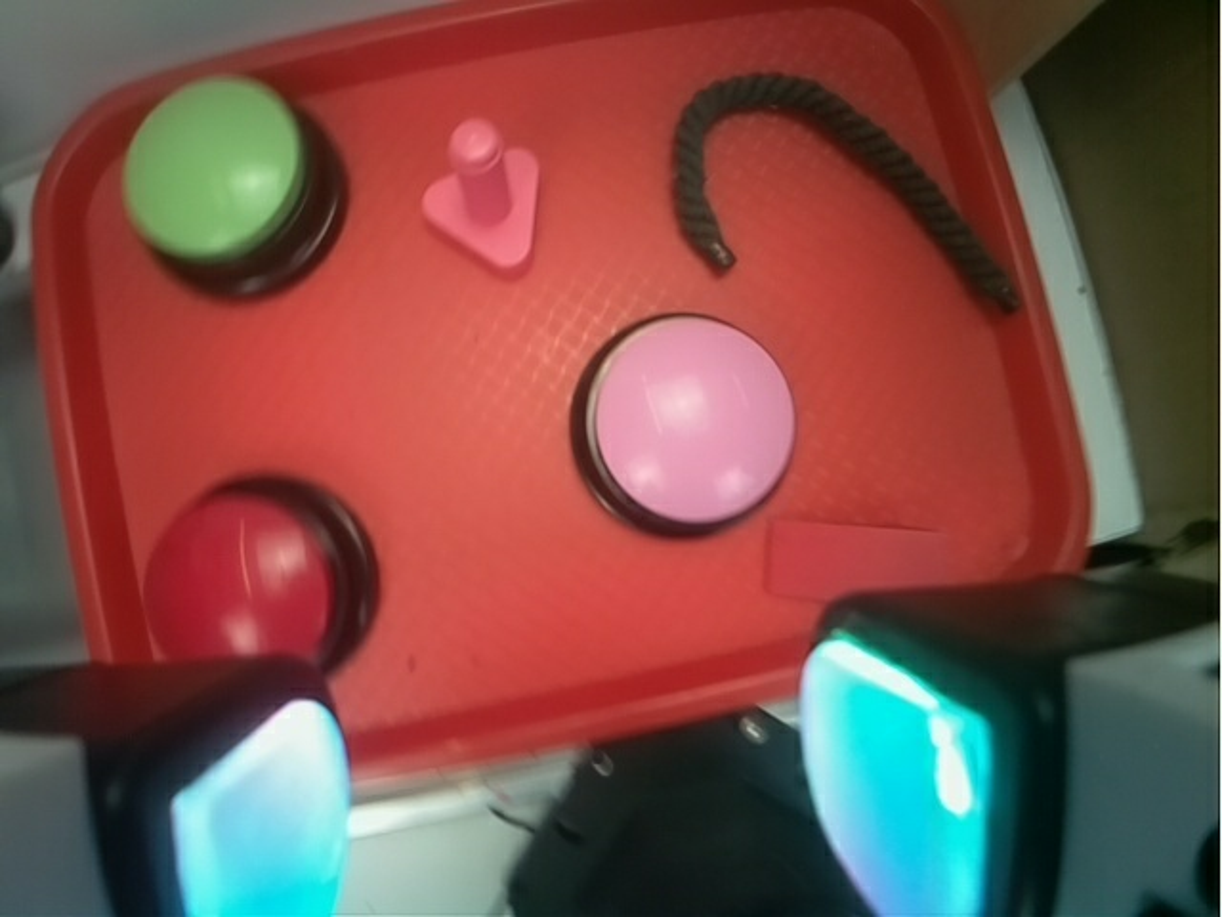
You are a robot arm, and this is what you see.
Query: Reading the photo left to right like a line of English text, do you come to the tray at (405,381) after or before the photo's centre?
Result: before
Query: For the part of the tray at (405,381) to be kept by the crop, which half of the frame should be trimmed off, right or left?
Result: right
